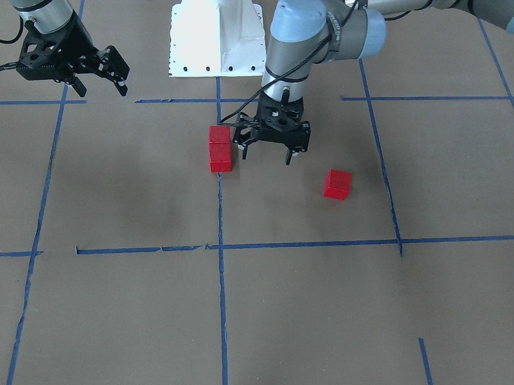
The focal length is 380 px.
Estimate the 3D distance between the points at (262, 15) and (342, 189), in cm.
42.6
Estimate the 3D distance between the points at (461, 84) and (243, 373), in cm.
95.3
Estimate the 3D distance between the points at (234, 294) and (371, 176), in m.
0.434
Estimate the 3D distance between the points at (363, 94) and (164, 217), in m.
0.616
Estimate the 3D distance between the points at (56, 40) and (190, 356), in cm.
60.8
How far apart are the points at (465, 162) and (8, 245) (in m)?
1.087
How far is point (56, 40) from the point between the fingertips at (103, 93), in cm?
16.0
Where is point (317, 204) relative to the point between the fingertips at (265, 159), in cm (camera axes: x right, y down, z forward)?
12.5, 9.5, 8.4
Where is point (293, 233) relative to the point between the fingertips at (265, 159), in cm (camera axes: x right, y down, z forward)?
6.6, 16.0, 5.4
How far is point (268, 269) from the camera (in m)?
0.819
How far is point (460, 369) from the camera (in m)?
0.754
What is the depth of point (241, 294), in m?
0.795
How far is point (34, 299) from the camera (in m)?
0.776
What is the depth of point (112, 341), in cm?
75.1
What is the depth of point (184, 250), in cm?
82.5
